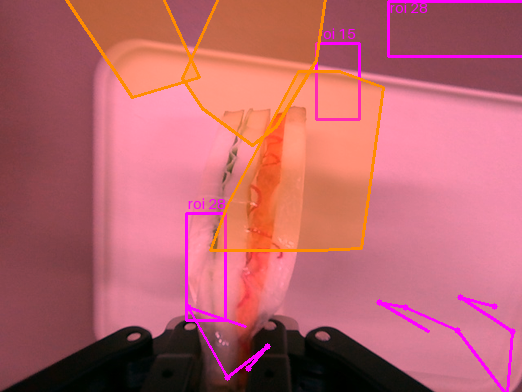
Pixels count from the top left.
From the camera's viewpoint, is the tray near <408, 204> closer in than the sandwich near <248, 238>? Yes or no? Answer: No.
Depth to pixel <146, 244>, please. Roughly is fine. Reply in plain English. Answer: Its depth is about 265 millimeters.
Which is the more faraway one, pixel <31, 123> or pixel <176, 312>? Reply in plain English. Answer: It's pixel <176, 312>.
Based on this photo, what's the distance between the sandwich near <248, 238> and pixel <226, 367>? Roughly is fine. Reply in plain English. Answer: Straight line: 51 millimeters.
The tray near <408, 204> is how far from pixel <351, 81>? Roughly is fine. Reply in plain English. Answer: About 107 millimeters.
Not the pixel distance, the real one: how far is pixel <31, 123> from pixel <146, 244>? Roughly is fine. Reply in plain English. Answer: Looks like 127 millimeters.
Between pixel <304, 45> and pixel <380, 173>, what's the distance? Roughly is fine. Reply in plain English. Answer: About 111 millimeters.
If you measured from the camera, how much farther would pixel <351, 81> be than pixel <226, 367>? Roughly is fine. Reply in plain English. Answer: 114 millimeters more distance.
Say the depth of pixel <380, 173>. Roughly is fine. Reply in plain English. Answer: The depth is 248 millimeters.
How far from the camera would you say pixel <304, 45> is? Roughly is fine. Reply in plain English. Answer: Its depth is about 227 millimeters.
